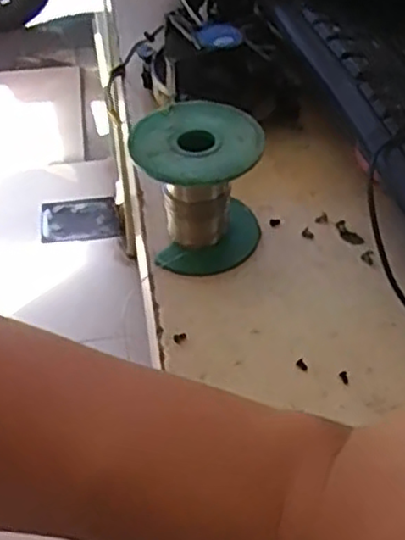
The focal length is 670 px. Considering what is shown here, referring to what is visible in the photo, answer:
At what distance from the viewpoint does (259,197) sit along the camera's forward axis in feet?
1.359

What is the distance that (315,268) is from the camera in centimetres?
37.6

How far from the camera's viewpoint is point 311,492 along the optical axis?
0.173 m

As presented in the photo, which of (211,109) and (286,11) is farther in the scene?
(286,11)

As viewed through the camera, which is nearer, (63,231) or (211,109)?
(211,109)

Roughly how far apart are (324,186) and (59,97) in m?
1.480

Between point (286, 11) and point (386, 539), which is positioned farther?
point (286, 11)

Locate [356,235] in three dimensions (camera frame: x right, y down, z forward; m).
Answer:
(0.089, -0.020, 0.389)

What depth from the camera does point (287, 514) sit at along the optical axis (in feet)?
0.568

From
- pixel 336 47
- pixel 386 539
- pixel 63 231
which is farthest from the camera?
pixel 63 231

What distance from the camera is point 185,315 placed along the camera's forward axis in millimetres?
349

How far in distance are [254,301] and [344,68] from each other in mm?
166

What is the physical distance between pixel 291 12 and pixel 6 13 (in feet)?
5.801

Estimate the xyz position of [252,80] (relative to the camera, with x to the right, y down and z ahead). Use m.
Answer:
(0.031, -0.117, 0.424)

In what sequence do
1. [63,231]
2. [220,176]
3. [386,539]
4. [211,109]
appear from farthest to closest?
[63,231] > [211,109] > [220,176] > [386,539]

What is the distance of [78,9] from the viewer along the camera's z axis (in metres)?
2.071

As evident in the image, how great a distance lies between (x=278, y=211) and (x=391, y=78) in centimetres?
10.7

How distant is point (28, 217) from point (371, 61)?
1.175 meters

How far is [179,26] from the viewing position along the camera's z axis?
45.0 cm

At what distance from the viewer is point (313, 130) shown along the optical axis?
455 mm

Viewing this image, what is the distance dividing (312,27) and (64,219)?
3.637ft

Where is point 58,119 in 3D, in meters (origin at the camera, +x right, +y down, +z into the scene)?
(-0.382, -0.400, 1.812)

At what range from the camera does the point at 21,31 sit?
209.8 centimetres
